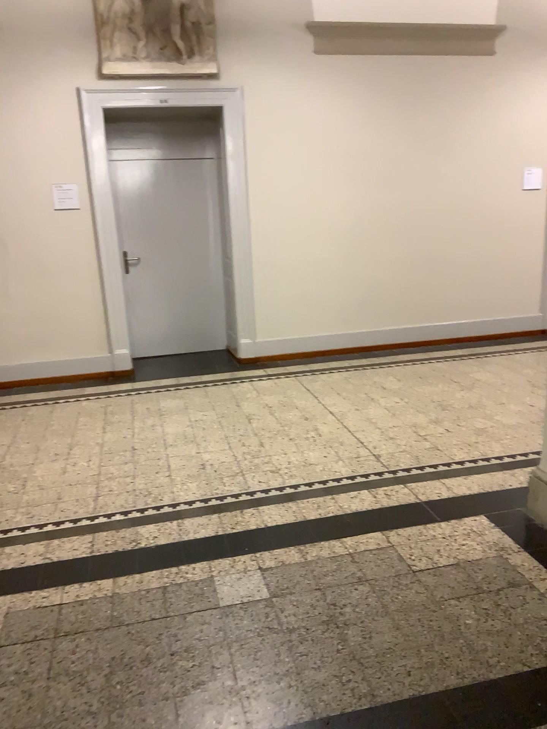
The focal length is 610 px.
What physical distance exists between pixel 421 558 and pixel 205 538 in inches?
38.7

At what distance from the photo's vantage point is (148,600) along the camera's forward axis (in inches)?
93.9

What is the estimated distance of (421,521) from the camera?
2.88 metres

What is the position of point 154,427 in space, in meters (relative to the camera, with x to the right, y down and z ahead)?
(-0.85, 0.50, 4.32)

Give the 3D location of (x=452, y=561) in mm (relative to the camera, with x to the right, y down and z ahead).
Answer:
(763, 864, 2557)

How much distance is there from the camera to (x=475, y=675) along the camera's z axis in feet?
6.35

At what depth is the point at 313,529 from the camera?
286cm

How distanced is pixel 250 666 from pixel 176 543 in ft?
2.89

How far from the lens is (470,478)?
3.29 metres

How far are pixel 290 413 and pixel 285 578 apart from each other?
6.68 ft

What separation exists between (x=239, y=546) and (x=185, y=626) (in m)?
0.56

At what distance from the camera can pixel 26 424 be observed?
14.8ft

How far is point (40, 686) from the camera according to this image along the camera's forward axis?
199 centimetres

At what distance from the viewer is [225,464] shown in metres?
3.64

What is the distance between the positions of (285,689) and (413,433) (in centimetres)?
232

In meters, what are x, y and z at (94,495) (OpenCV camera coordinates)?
(-0.98, 0.76, 3.31)

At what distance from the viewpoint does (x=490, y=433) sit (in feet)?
12.8

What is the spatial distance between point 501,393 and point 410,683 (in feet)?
10.4
